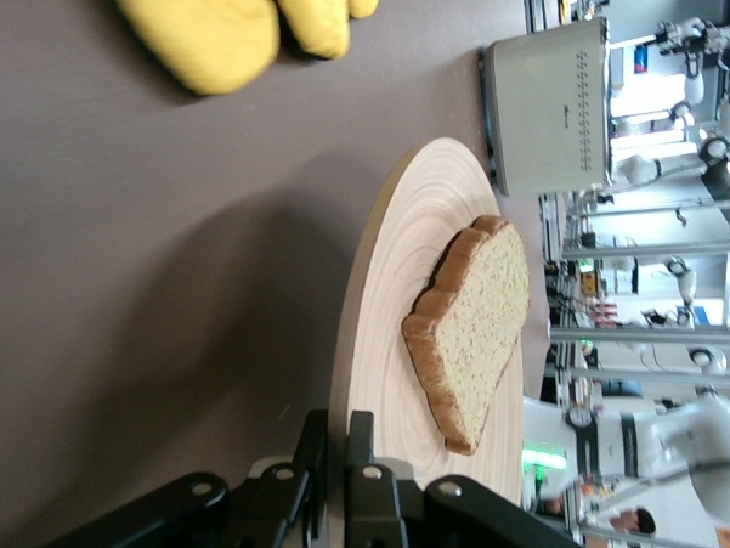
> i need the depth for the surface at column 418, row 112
approximately 0.469 m
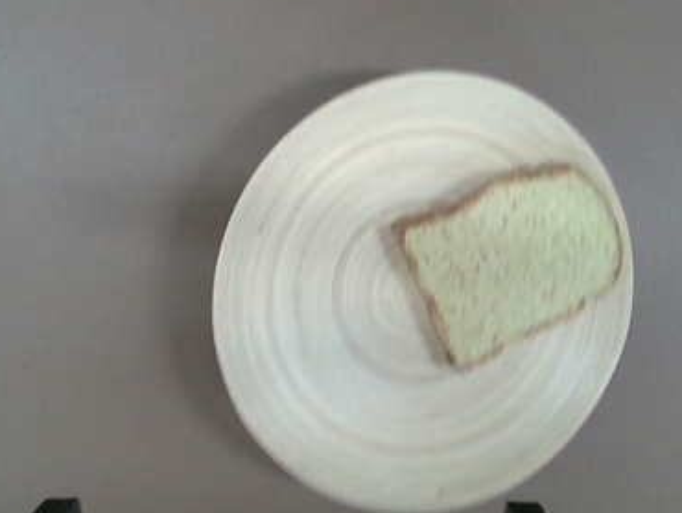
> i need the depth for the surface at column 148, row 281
approximately 0.475 m
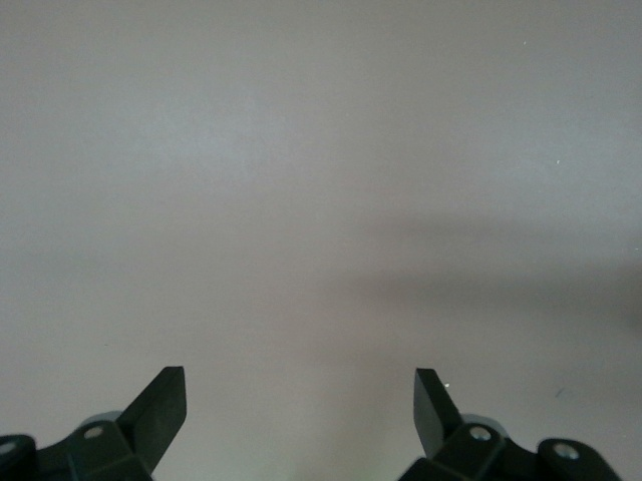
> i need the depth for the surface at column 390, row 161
approximately 0.588 m
